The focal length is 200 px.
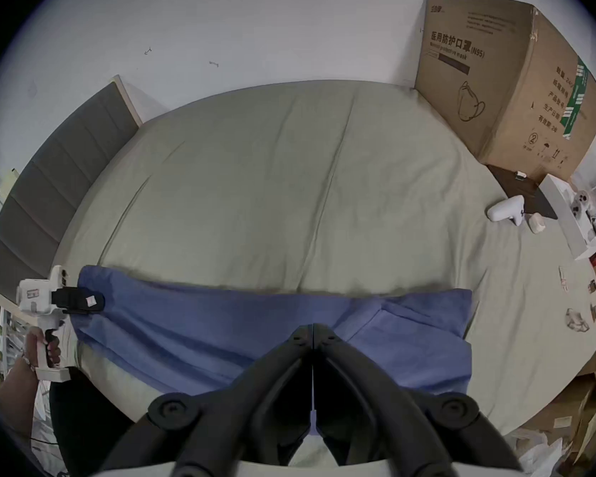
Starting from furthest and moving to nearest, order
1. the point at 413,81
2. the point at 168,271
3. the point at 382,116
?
the point at 413,81
the point at 382,116
the point at 168,271

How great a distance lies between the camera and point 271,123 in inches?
19.93

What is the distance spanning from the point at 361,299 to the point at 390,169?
270mm

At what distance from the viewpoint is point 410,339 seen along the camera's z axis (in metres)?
0.196

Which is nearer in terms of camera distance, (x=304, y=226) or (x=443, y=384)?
(x=443, y=384)

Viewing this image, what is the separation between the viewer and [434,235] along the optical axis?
274 mm

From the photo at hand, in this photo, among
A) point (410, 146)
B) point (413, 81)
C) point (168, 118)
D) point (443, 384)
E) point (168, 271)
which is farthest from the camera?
point (168, 118)

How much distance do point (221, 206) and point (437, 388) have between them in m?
0.436

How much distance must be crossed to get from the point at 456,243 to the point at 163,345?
1.584ft

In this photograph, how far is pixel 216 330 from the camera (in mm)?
236

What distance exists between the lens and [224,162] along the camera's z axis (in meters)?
0.430

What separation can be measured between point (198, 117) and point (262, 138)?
421 mm

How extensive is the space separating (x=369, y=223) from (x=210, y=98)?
3.188ft

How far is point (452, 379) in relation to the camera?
15.6 cm

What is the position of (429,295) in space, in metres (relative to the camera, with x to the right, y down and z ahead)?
(0.170, 0.074, 0.218)

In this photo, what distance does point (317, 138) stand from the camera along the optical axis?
439mm

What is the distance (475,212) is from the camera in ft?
0.940

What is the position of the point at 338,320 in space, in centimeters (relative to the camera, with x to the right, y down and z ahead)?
(4.7, 9.6, 22.3)

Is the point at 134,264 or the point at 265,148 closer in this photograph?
the point at 134,264

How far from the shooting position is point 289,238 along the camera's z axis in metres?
0.303

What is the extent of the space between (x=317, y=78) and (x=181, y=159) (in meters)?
0.697

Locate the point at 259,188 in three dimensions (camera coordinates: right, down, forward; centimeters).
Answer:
(-7.2, -9.4, 36.7)
